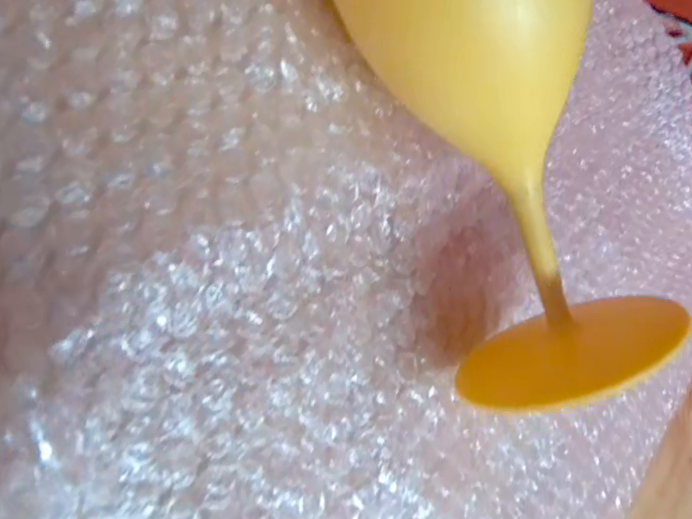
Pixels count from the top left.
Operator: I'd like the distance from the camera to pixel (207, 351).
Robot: I'd estimate 166 mm.
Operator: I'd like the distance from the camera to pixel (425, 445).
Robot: I'd estimate 208 mm.
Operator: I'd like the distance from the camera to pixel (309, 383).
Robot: I'd estimate 183 mm.
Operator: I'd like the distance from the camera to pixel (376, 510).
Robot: I'd estimate 192 mm.
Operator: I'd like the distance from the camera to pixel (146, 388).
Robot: I'd estimate 155 mm.
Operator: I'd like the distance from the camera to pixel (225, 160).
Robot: I'd estimate 176 mm.
